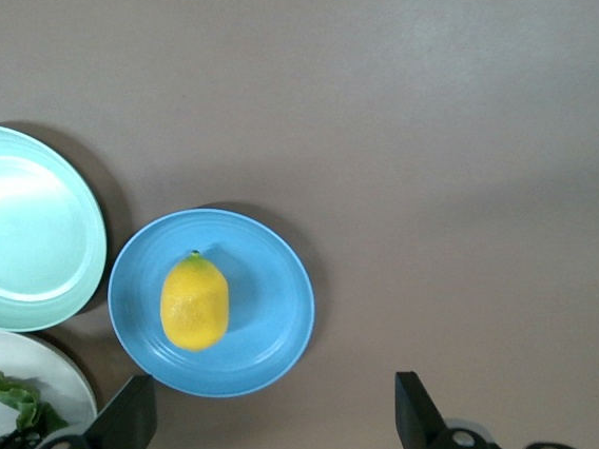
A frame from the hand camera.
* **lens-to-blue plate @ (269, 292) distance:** 39.8 centimeters
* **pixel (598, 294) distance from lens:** 40.3 centimeters
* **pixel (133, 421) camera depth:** 12.9 centimeters
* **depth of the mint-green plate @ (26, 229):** 39.1 centimeters
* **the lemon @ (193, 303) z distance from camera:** 34.8 centimeters
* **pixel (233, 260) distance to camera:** 39.3 centimeters
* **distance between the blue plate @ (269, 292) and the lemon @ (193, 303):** 7.9 centimeters
